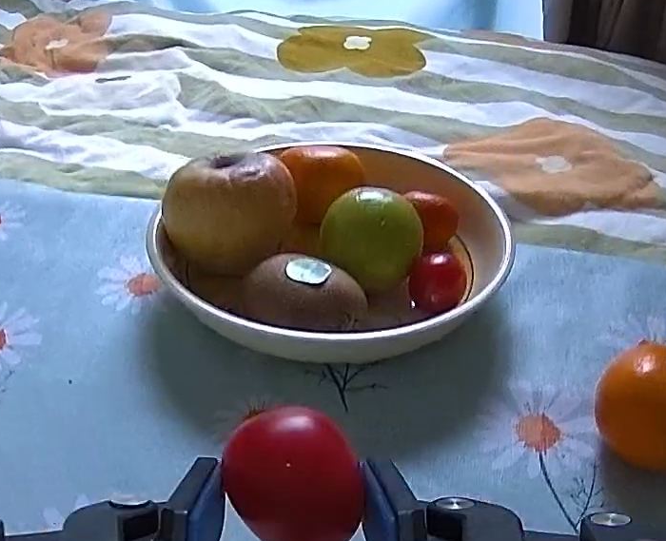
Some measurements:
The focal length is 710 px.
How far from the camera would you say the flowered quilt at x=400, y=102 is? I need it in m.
1.06 m
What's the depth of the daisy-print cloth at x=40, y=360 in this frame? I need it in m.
0.35 m
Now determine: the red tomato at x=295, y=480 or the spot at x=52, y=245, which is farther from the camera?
the spot at x=52, y=245
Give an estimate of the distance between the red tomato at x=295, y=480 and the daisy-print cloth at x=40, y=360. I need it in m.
0.26 m
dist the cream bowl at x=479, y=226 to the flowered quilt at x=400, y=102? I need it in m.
0.69 m
